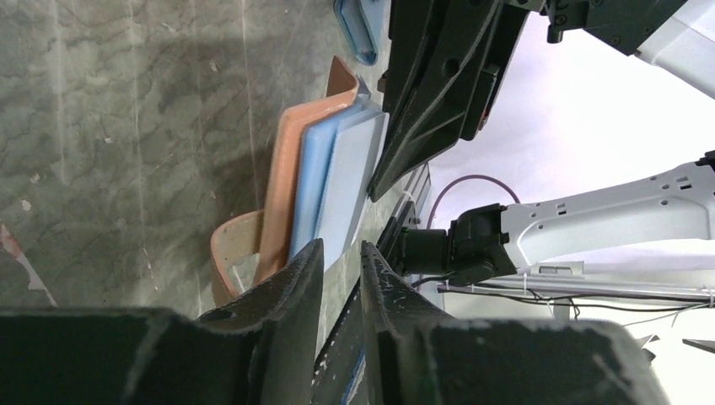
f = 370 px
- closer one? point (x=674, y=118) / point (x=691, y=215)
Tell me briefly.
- Point (x=691, y=215) is closest.
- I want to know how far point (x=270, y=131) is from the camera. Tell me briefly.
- That's 24.0 centimetres.
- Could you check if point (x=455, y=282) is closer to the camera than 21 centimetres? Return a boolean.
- False
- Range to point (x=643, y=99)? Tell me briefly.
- That's 57.3 centimetres.
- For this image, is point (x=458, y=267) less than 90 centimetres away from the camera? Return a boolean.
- True
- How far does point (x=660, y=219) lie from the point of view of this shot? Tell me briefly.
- Maybe 35.1 centimetres.
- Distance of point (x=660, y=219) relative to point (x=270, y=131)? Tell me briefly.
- 37.6 centimetres
